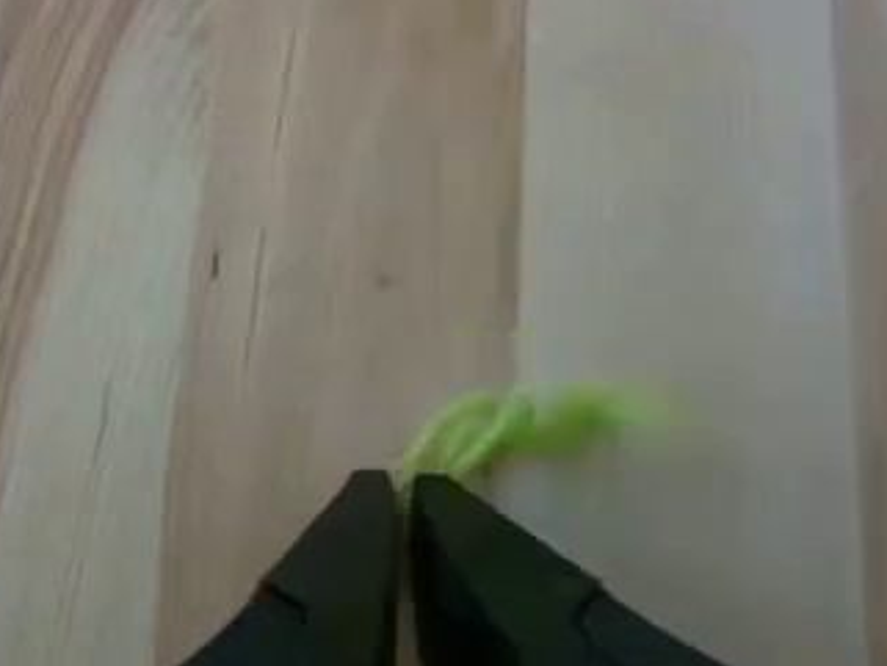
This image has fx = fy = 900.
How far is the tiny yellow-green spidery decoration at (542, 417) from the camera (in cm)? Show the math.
True size ~ 3.2 cm
Edge pixels: (401, 462), (640, 387)
Apparent size = sqrt((640 - 401)**2 + (462 - 387)**2) = 250 px
Distance from the camera = focal length * true size / apparent size = 900 * 3.2 / 250 = 11.5 cm
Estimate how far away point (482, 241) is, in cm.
11.8
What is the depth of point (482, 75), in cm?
12.4
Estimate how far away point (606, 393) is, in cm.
11.4
